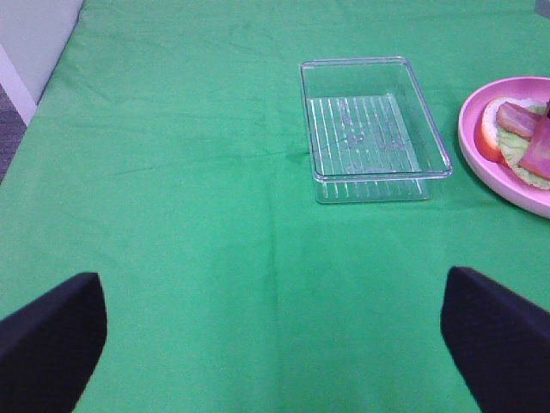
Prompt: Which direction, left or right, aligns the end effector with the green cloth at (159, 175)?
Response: left

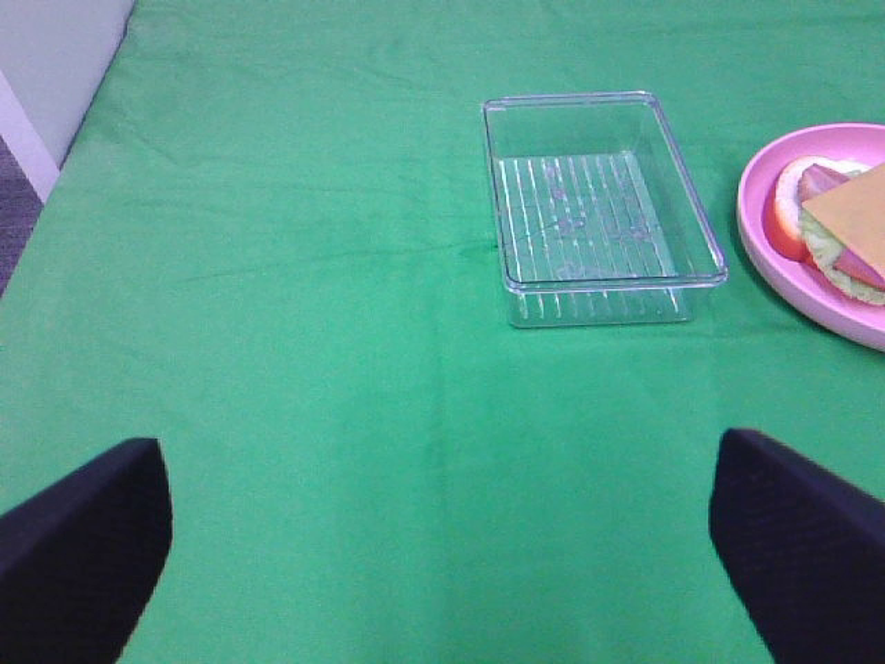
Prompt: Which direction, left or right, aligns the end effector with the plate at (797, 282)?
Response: right

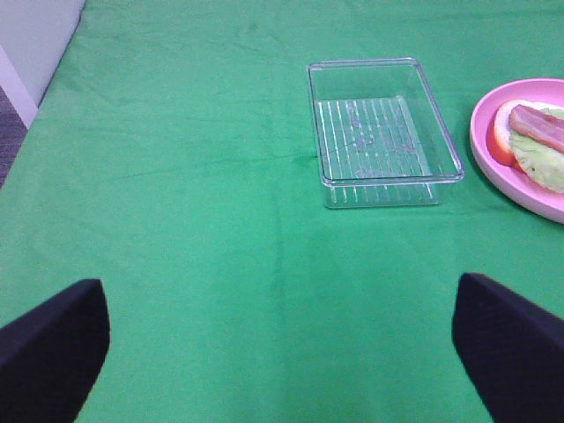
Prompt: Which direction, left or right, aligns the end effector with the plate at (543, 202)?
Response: right

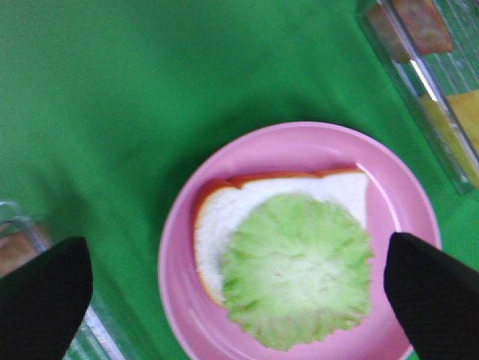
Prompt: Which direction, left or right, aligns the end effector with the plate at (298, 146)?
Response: right

